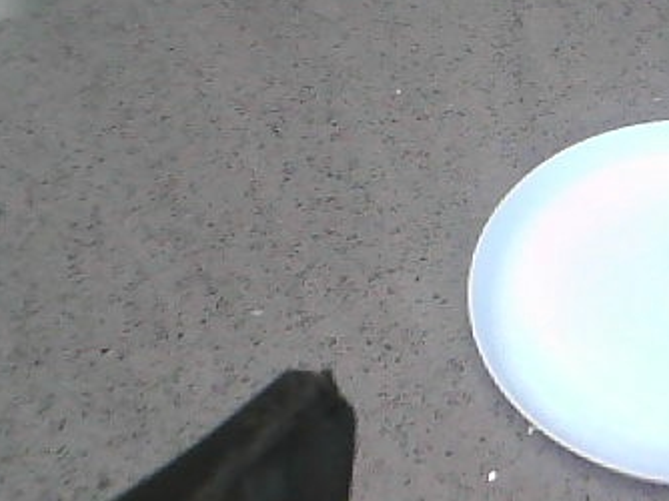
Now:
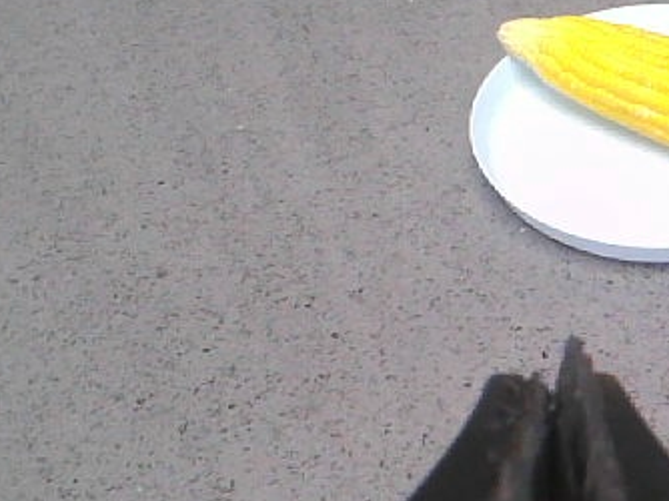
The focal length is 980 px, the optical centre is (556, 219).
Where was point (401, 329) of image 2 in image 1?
out of view
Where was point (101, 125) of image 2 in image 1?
[34, 264]
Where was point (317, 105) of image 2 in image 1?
[287, 240]
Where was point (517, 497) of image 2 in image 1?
on the gripper
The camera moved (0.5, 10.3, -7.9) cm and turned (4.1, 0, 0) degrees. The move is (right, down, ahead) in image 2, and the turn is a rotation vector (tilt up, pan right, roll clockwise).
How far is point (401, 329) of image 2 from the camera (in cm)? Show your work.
In image 1: out of view, so can't triangulate
Depth ≈ 41.0 cm
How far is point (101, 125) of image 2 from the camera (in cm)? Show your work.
In image 1: (34, 264)
Lens distortion: small
Corrected for the turn = (34, 264) rotated by (-4.1, 0, 0) degrees = (31, 335)
Disparity in y = 335 − 125 = 210 px
Pixels from centre = 335 − 219 = 116 px
Depth = (focal length × move down − pixels from centre × move ahead) ÷ disparity = (980 × 10.3 − 116 × (-7.9)) ÷ 210 = (10094 − (-916.4)) ÷ 210 = 11010.4 ÷ 210 = 52.4 cm
